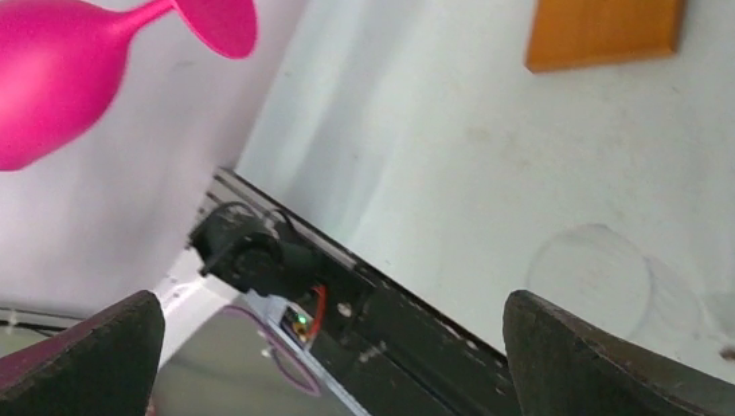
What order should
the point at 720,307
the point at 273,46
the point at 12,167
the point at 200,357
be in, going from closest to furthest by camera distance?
the point at 12,167
the point at 720,307
the point at 200,357
the point at 273,46

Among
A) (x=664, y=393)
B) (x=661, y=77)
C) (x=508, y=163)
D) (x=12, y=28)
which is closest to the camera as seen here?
(x=664, y=393)

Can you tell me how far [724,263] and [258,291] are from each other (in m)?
0.405

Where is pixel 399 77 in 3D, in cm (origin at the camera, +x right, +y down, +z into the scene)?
(3.5, -14.7, 66.3)

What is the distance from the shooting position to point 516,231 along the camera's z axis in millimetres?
508

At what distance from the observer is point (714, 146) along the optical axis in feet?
1.374

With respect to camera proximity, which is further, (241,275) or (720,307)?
(241,275)

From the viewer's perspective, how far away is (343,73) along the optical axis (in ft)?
2.422

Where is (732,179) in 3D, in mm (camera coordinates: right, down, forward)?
(246, -19, 404)

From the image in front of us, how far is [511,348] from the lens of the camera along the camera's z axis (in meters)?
0.143

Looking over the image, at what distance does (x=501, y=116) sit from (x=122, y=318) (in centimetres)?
48.0

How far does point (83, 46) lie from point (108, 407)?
0.222 meters

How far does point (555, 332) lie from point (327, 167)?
0.608 metres

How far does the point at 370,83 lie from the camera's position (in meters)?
0.699

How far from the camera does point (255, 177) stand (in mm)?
821

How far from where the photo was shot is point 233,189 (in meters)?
0.854

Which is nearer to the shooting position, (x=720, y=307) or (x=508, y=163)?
(x=720, y=307)

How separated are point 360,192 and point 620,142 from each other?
0.283 meters

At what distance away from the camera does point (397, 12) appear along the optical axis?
27.43 inches

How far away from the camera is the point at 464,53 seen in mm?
606

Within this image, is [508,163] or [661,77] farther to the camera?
[508,163]

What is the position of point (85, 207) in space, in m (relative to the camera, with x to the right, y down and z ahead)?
(-0.401, -0.001, 0.797)

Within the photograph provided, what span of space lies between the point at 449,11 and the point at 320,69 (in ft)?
0.677
